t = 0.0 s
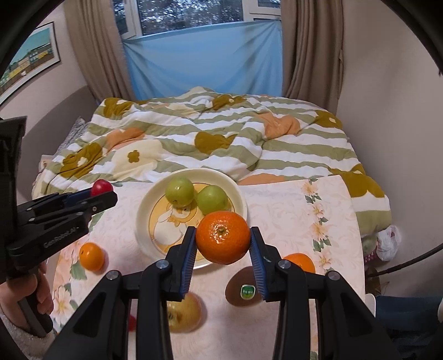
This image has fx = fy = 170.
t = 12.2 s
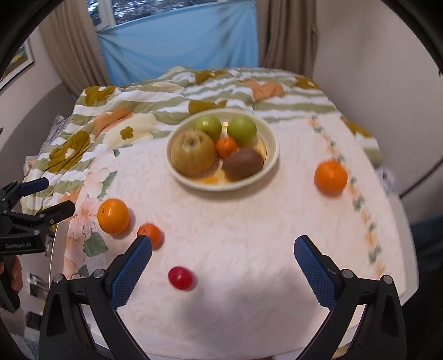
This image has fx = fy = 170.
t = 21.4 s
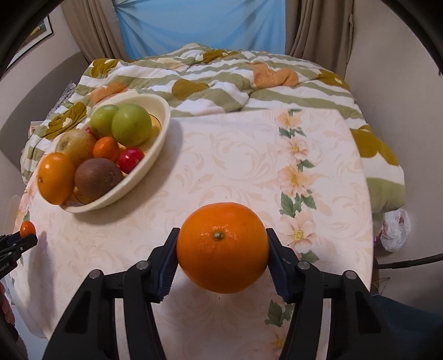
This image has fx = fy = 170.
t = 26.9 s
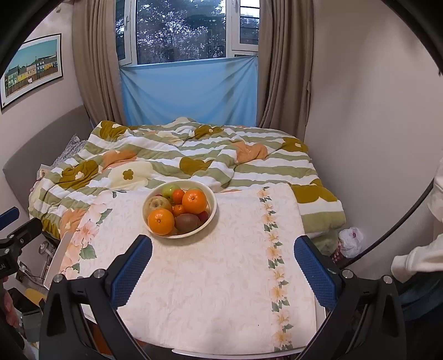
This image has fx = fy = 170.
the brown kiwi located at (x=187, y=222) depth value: 36.5 cm.
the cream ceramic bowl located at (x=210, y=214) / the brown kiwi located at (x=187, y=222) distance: 6.5 cm.
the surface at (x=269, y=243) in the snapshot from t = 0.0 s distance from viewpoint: 26.7 cm.
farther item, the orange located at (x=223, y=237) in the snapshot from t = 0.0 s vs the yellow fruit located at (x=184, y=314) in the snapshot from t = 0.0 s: The yellow fruit.
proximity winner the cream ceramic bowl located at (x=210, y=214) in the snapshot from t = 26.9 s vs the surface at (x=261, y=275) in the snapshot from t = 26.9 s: The surface at (x=261, y=275) in the snapshot from t = 26.9 s.
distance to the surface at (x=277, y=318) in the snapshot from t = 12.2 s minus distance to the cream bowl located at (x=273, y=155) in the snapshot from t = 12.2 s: -10.2 cm.
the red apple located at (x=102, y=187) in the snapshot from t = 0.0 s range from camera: 16.6 cm.
